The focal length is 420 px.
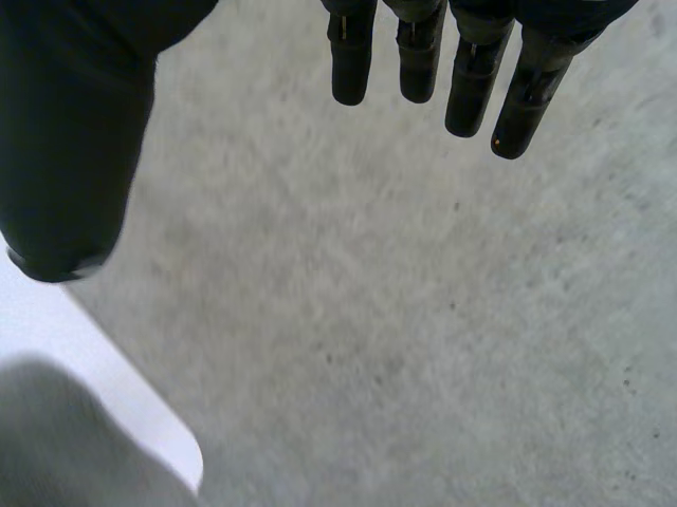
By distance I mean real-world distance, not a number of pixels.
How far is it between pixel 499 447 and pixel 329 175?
17.73 inches

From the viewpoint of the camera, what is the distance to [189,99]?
50.4 cm

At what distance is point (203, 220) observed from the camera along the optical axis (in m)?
0.525

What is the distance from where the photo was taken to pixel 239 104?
1.668ft

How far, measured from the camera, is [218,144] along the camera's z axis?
513 millimetres

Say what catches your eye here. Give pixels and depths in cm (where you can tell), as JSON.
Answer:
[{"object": "grey cloth", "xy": [75, 445]}, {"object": "grey floor", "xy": [423, 318], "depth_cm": 55.8}]

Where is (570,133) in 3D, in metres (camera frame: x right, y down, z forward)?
(0.306, -0.151, 0.536)

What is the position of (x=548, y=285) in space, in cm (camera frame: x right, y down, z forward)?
(28.9, 4.8, 56.1)

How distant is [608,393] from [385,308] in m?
0.348

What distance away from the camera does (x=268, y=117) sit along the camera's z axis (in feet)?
1.681

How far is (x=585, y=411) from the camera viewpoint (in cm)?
58.8

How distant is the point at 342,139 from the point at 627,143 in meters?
0.376

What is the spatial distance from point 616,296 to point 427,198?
0.299m

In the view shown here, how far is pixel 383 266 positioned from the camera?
54.6cm

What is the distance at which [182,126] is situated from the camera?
50.8 centimetres
